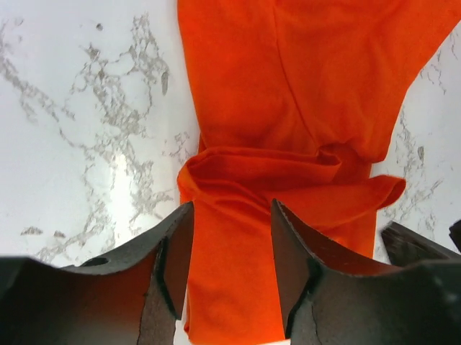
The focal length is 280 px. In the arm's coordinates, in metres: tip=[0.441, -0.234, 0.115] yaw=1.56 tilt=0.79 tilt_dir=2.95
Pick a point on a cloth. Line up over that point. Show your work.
Cloth: at (300, 82)
Going straight down, the gripper lands at: (218, 190)
Error right in the picture ≈ 0.068 m
Error up in the picture ≈ 0.083 m
Picture right, in the arm's axes = (cos(yaw), sin(yaw)) = (cos(1.56), sin(1.56)) = (0.011, 1.000)
Picture up, in the arm's axes = (-sin(yaw), cos(yaw)) = (-1.000, 0.011)
Move = error right · picture right + error up · picture up = 0.068 · (0.011, 1.000) + 0.083 · (-1.000, 0.011) = (-0.082, 0.069) m
Goal = tip + move = (0.441, -0.234) + (-0.082, 0.069) = (0.359, -0.165) m
Distance to move = √((-0.082)² + 0.069²) = 0.107 m
Lined up already (within 0.02 m)? 0.107 ≥ 0.02, so no
